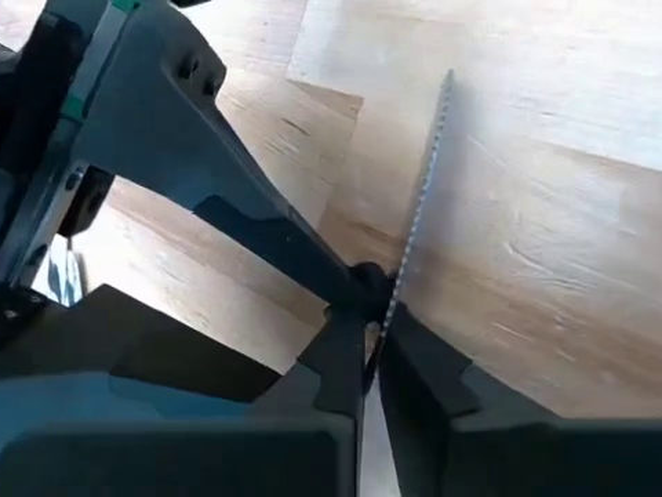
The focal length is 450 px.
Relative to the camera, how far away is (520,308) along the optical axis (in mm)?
87

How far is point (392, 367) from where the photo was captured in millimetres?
84

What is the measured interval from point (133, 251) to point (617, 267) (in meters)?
0.147

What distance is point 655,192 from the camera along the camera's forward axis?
7.7 cm

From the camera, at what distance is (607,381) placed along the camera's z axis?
79 millimetres

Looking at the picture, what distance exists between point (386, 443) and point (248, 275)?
2.34 inches

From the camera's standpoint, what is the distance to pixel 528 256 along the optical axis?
0.287ft

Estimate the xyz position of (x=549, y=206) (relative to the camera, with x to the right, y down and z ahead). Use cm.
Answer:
(4.2, -0.8, 8.6)

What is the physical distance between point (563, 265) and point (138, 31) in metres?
0.092

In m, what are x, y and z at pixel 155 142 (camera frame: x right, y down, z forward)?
(-0.036, -0.022, 0.093)

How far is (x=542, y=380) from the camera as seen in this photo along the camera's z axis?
0.274ft

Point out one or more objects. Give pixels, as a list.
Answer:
- blade (426, 180)

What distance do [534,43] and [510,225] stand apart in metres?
0.037

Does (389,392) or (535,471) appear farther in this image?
(389,392)

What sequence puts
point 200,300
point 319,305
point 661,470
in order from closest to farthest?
point 661,470
point 319,305
point 200,300

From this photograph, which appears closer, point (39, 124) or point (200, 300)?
point (39, 124)

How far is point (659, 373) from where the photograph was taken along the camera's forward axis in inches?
2.95

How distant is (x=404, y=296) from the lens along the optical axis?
0.102 m
